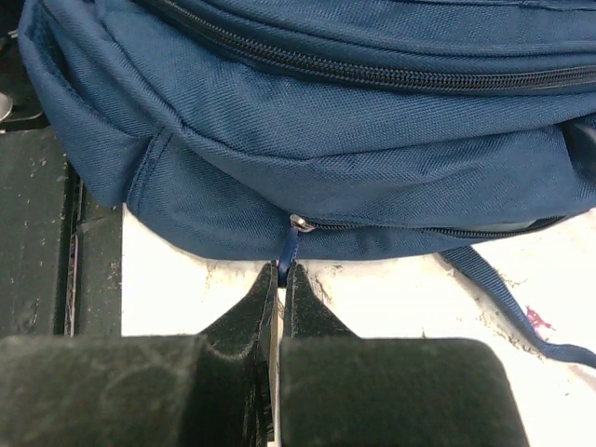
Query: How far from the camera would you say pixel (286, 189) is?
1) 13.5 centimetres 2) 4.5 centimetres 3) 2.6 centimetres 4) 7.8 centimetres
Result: 1
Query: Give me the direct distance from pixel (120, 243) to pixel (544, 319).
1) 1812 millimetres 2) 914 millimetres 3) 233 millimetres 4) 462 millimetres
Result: 3
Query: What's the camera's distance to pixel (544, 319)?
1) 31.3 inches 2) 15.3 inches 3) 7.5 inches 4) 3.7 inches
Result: 3
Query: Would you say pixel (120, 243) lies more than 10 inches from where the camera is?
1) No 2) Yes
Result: 1
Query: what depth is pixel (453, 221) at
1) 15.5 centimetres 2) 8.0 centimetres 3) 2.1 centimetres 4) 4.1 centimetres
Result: 1
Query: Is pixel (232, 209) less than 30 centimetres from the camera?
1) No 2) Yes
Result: 2
